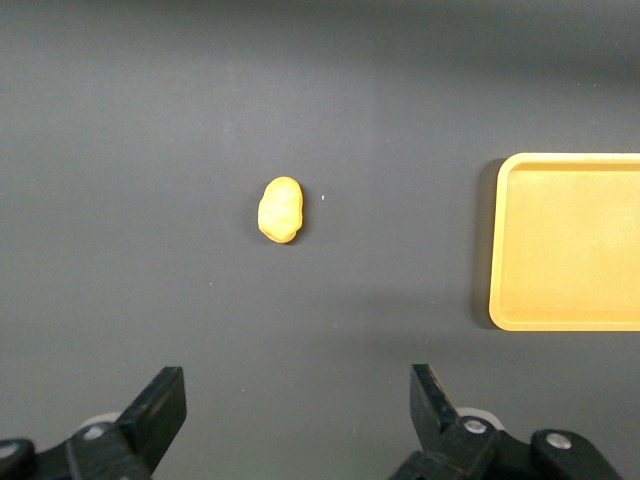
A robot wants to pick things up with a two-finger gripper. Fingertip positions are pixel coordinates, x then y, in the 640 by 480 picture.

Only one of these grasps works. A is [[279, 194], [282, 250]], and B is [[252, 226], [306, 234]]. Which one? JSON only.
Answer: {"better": "B", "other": "finger_hits_object"}

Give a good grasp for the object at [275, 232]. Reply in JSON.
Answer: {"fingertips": [[253, 210], [309, 209]]}

